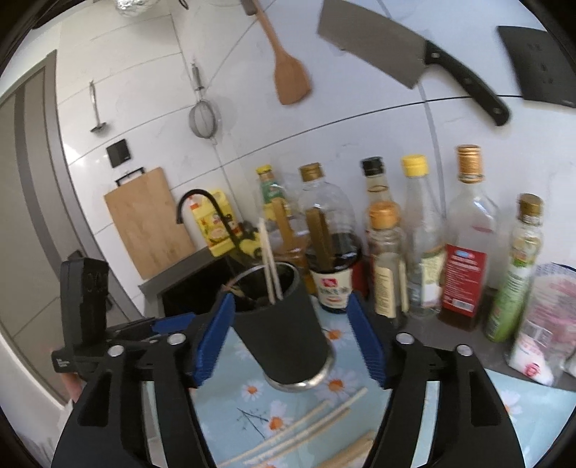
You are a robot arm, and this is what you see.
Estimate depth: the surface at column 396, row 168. 29.3cm.
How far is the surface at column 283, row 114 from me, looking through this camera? 42.3cm.
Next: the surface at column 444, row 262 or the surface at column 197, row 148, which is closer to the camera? The surface at column 444, row 262.
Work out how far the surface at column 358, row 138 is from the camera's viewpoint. 31.9cm.
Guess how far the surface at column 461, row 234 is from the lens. 21.1cm.
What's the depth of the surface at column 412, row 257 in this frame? 25.8cm.
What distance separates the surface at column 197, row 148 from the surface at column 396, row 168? 76.1cm.
